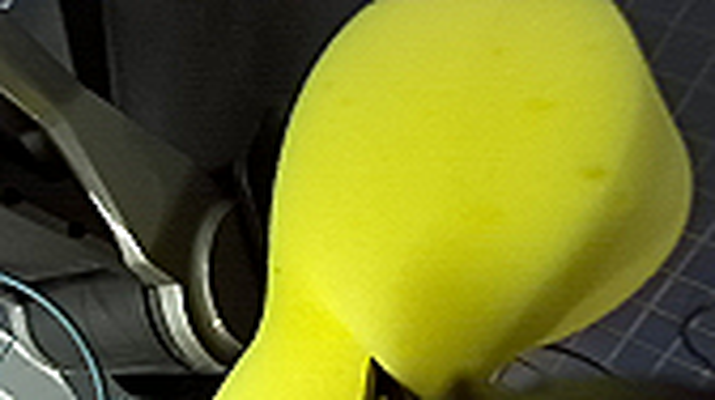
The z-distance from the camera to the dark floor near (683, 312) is forty-eight centimetres.
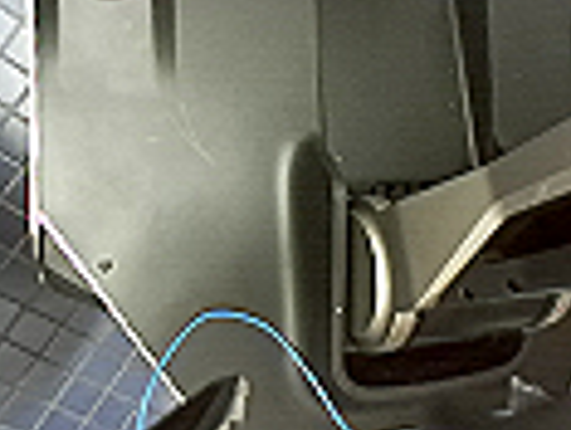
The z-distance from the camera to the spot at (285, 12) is thirty-eight centimetres.
